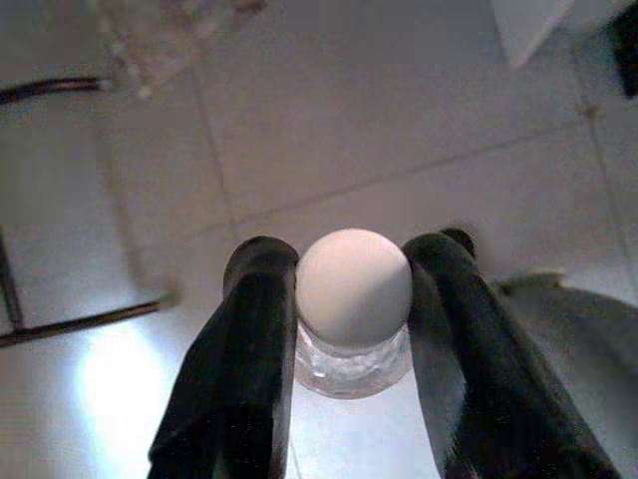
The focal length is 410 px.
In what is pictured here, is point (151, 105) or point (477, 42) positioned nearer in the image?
point (477, 42)

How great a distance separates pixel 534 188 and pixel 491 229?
86mm

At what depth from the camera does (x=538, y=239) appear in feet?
2.007

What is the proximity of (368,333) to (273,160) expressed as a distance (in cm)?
64.2

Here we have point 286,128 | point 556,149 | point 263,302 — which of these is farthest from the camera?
point 286,128

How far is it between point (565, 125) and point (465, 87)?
156 millimetres

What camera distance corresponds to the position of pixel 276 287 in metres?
0.073

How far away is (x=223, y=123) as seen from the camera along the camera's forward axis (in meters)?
0.707

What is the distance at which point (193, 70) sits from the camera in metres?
0.706

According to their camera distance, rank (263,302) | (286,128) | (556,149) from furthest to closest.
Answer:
(286,128), (556,149), (263,302)

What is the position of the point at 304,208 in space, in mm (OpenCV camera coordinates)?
(-29, -52, 695)

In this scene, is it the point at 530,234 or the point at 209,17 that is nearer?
the point at 530,234

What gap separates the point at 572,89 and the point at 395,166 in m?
0.276

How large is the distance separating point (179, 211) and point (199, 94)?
0.210 meters

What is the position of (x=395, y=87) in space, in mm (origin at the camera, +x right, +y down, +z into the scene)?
(116, -238, 636)

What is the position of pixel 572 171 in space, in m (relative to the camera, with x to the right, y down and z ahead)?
(0.373, -0.100, 0.594)

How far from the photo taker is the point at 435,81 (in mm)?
622

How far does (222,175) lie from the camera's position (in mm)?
717

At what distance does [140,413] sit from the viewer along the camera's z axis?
78.9 cm

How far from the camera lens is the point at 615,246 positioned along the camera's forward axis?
23.23 inches

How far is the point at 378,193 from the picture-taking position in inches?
26.33

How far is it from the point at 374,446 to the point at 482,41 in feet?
2.253

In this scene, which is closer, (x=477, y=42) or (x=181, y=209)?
(x=477, y=42)
